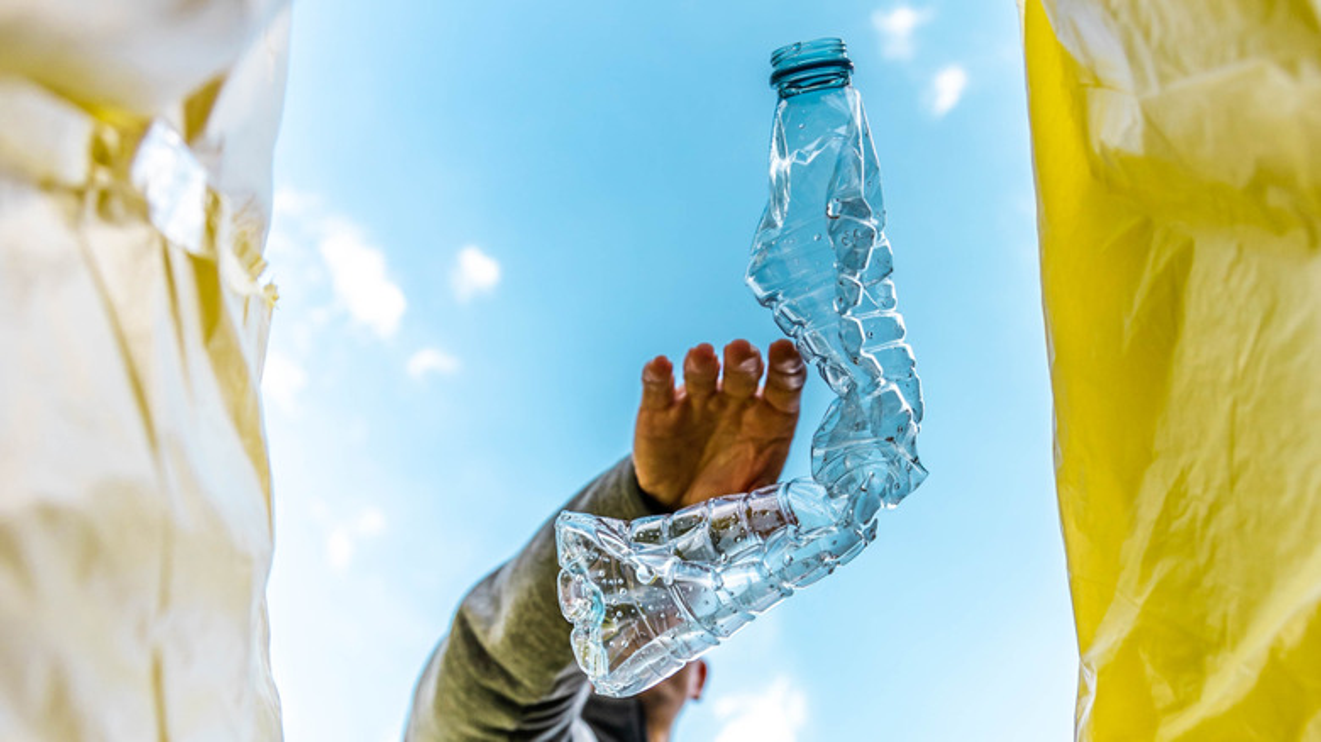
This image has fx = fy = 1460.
Before I go further, how long is the blue bottle neck ring seen at (810, 66) in inches? Answer: That's around 1.1 in.
Based on this photo, what's the distance between the crushed plastic bottle seen at (851, 451) and the blue bottle neck ring seen at (810, 66) in inches? Answer: About 5.5 in, straight-line.
Report the depth value at the blue bottle neck ring seen at (810, 66). I need it in inches. Answer: 20.5 in.
